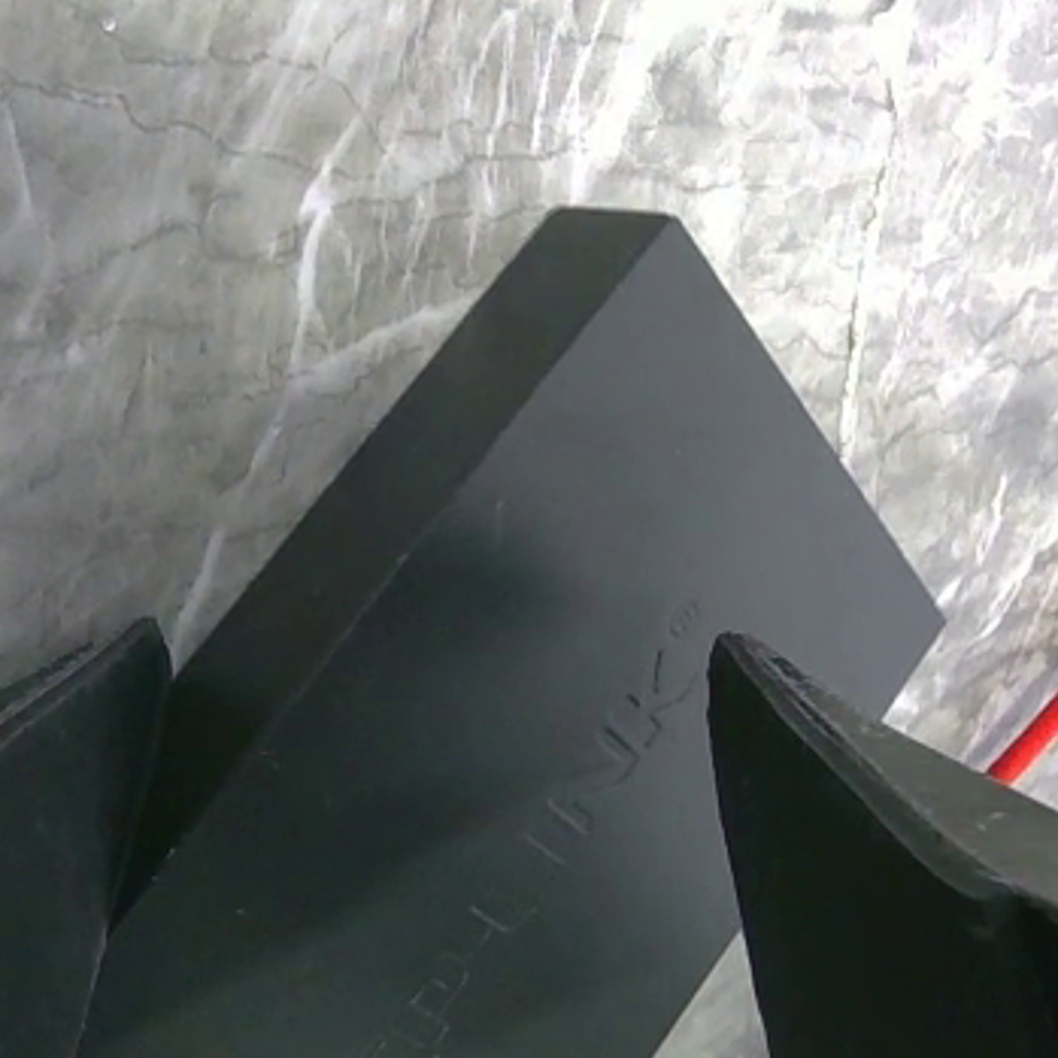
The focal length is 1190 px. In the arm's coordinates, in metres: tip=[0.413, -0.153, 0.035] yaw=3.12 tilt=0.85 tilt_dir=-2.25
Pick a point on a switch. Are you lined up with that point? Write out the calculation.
Switch: at (538, 810)
Where the gripper would land if lowered straight down: (424, 655)
Gap right in the image ≈ 0.016 m
Gap up in the image ≈ -0.025 m
Image right, in the arm's axes = (cos(yaw), sin(yaw)) = (cos(3.12), sin(3.12)) = (-1.000, 0.022)
Image up, in the arm's axes = (-sin(yaw), cos(yaw)) = (-0.022, -1.000)
Move = gap right × image right + gap up × image up = 0.016 × (-1.000, 0.022) + (-0.025) × (-0.022, -1.000) = (-0.015, 0.025) m
New position = tip + move = (0.413, -0.153) + (-0.015, 0.025) = (0.398, -0.128) m
Length of the move = √((-0.015)² + 0.025²) = 0.029 m
Lined up (within 0.02 m)? 0.029 ≥ 0.02, so no
